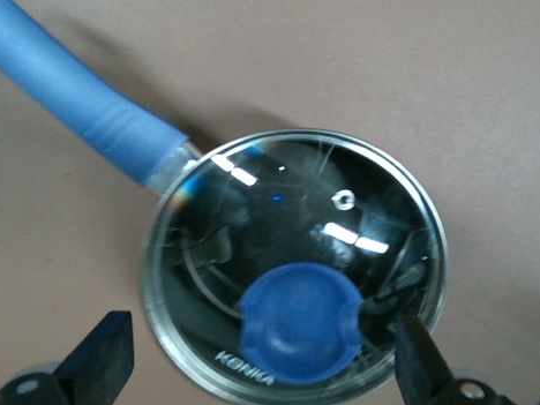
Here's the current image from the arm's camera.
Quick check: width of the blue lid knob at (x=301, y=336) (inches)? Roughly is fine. It's about 2in across.
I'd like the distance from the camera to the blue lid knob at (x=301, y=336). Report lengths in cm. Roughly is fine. 20cm, roughly.
